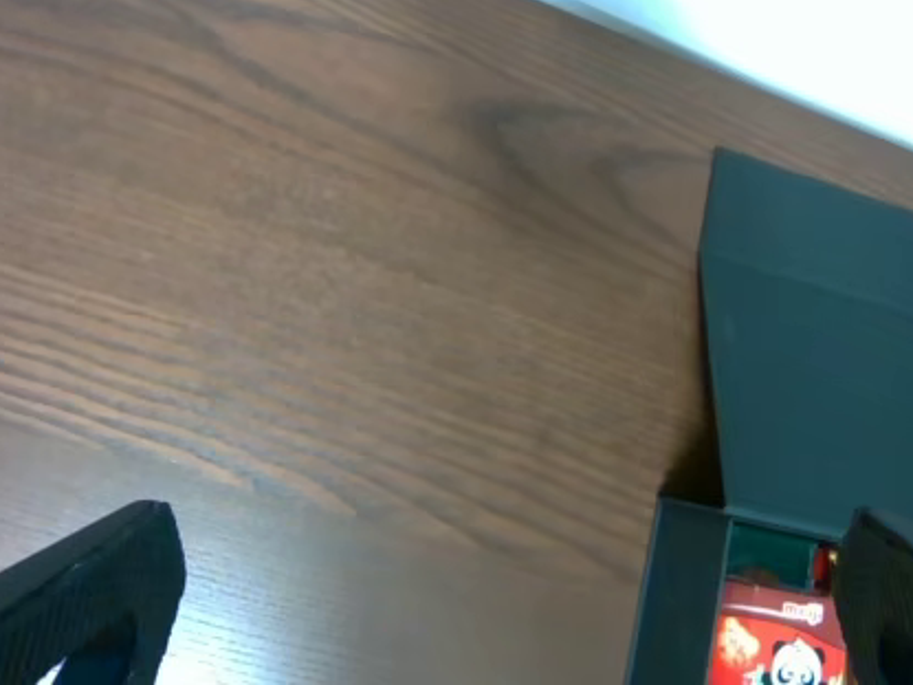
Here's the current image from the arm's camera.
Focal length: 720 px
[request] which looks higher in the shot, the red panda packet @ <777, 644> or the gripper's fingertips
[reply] The gripper's fingertips are higher in the shot.
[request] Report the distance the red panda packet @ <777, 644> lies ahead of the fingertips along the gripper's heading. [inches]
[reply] Around 6.7 inches to go.
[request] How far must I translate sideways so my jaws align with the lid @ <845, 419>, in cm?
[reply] Best guess: 20.9 centimetres to the right.
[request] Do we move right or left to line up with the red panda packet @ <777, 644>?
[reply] Right for the red panda packet @ <777, 644>.
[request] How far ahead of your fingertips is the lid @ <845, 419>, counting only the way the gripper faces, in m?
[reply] Approximately 0.283 metres.
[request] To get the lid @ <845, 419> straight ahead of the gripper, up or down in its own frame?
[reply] It's down in the gripper's frame.
